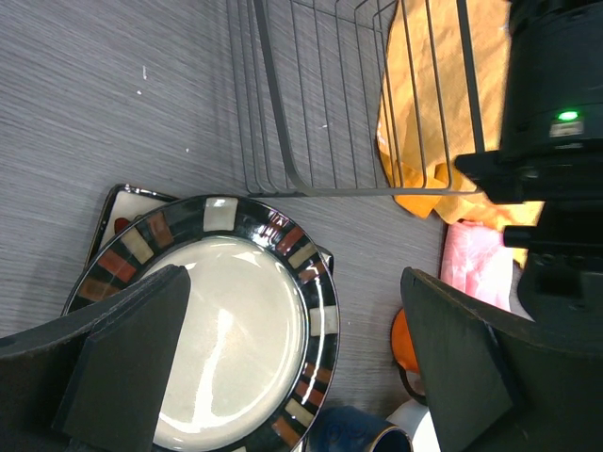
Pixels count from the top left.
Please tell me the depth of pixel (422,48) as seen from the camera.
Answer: about 47.8 centimetres
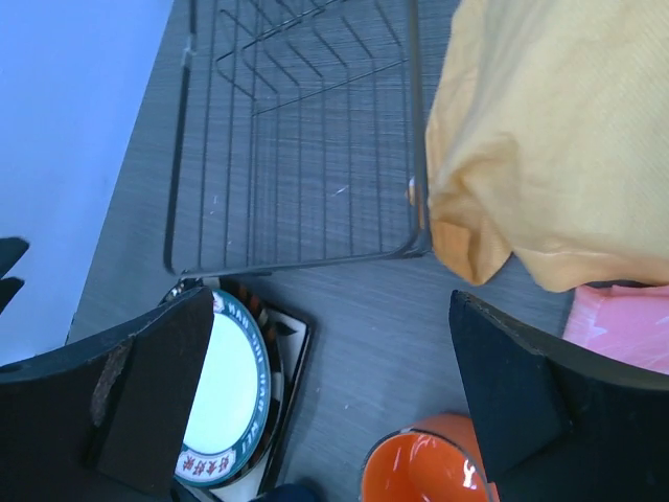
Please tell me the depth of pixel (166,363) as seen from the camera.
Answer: about 11.0 centimetres
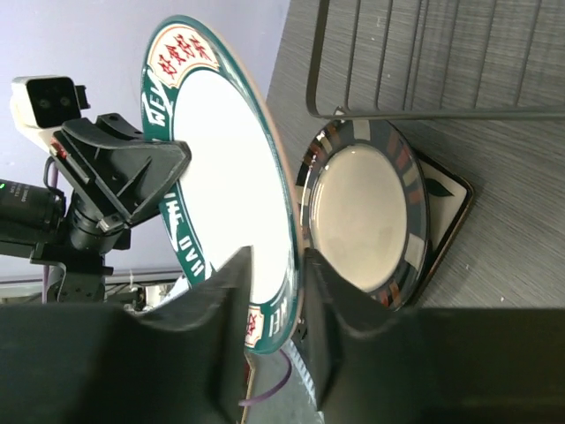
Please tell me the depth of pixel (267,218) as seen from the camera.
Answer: about 19.4 centimetres
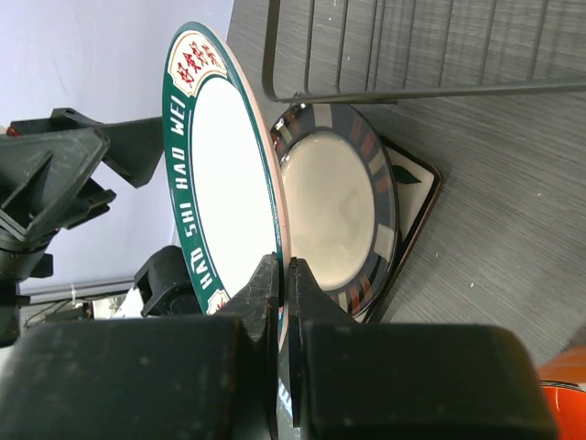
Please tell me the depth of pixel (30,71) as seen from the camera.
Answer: about 51.6 centimetres
